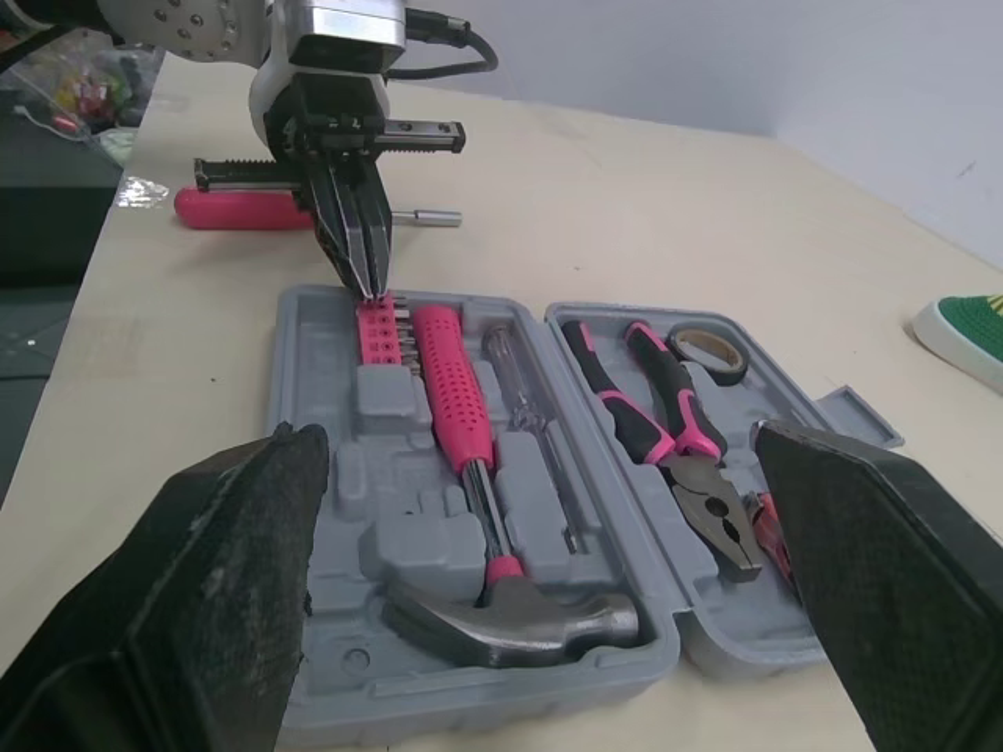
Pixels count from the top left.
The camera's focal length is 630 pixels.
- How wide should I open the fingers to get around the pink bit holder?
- Approximately 1.7 cm.
